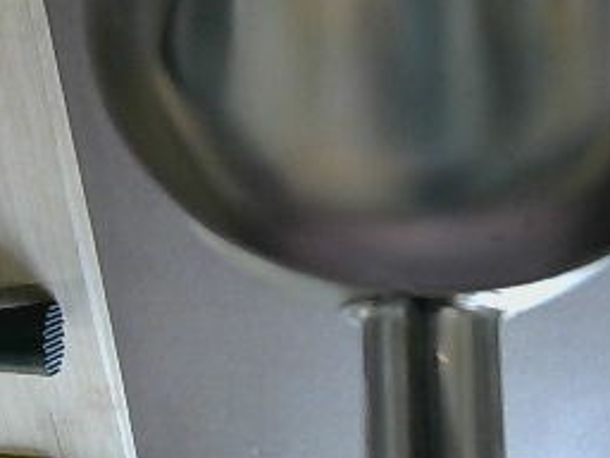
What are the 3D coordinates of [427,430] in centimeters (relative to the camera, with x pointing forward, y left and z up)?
(11.6, -1.3, -2.1)

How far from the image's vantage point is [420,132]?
0.131 metres

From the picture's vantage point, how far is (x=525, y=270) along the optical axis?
0.427ft

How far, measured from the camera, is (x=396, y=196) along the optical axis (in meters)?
0.130

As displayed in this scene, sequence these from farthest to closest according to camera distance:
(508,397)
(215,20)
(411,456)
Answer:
(508,397) → (215,20) → (411,456)

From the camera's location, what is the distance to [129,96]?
151 millimetres

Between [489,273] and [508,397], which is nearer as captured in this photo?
[489,273]

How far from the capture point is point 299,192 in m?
0.134

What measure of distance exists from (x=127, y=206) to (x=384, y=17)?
343 millimetres

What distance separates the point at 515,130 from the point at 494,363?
29 mm

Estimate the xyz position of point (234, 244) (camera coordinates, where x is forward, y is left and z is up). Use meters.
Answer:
(0.142, 0.009, -0.002)

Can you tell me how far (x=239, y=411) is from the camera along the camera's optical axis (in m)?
0.571

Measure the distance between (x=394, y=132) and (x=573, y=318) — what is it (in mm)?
416

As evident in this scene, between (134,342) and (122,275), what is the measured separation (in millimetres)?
47

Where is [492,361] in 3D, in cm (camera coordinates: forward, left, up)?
(12.2, -2.1, -1.5)

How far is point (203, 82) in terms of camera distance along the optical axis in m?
0.142

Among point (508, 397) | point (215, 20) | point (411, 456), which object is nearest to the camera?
point (411, 456)

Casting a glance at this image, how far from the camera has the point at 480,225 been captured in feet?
0.426

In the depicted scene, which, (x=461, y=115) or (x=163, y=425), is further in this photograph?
(x=163, y=425)

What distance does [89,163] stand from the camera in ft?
1.468

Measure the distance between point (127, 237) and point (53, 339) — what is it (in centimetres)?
5.3

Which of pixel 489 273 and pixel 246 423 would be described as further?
pixel 246 423

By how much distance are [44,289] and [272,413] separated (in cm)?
15.2
